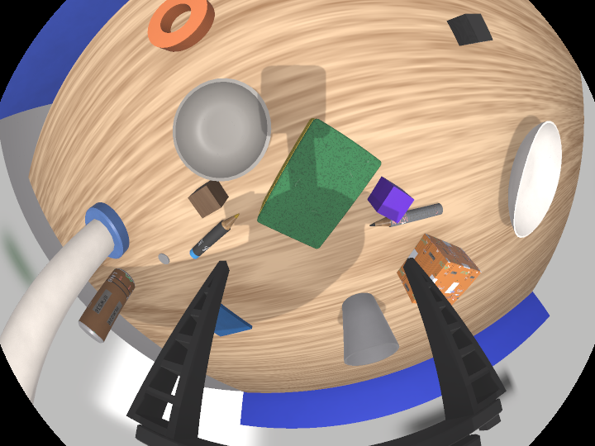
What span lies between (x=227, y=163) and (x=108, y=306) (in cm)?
29.5

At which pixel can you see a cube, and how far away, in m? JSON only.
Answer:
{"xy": [390, 200], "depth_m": 0.166}

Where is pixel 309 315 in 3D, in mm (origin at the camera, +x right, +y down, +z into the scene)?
(19, 150, 299)

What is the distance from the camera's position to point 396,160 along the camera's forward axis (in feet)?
0.573

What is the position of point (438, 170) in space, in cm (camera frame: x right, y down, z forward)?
(15.6, -5.8, 17.8)

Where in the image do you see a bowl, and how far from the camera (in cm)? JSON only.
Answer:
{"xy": [221, 130], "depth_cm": 15.5}

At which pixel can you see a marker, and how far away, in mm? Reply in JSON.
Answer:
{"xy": [212, 236], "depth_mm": 201}

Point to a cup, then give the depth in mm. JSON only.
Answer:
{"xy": [365, 331], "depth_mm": 210}

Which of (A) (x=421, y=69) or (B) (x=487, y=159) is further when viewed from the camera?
(B) (x=487, y=159)

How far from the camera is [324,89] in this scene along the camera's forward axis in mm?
143

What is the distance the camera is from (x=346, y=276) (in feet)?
0.828

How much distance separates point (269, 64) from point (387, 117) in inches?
4.50

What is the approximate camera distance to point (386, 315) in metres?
0.313

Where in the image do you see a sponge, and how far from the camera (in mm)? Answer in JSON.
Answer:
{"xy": [316, 184], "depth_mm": 149}

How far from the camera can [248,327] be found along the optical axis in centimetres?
30.8

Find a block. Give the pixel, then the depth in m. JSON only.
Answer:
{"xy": [208, 198], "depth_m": 0.166}

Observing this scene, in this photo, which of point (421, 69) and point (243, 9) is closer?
point (243, 9)

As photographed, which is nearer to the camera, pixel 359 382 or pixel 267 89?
pixel 267 89

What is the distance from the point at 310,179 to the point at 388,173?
0.090 m

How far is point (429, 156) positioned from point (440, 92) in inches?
2.83

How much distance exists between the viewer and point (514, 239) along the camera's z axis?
0.238 m

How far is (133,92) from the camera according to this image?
12.6 cm

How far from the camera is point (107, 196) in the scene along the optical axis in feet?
0.602
